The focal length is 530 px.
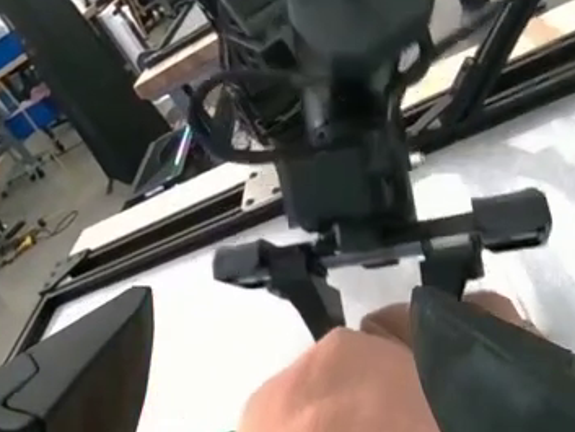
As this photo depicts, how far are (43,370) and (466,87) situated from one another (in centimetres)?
46.5

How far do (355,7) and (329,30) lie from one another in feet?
0.051

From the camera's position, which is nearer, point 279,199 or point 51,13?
point 279,199

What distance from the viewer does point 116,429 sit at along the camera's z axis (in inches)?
3.15

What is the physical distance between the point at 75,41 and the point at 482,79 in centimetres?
323.8

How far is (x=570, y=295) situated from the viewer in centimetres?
31.7

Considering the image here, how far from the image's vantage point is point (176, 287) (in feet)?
1.753

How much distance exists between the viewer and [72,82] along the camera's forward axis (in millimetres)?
3179

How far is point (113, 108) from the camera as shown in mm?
3345

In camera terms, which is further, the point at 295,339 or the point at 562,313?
the point at 295,339

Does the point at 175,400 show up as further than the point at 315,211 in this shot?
Yes

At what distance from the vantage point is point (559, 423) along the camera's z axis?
0.068 meters

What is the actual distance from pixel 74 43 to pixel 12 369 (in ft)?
11.594

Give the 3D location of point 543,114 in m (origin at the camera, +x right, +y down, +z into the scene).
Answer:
(0.213, -0.085, 0.462)

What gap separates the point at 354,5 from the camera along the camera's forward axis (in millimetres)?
234

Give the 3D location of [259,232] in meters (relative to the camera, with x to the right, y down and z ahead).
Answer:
(-0.029, 0.016, 0.538)

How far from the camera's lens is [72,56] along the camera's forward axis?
10.400 feet
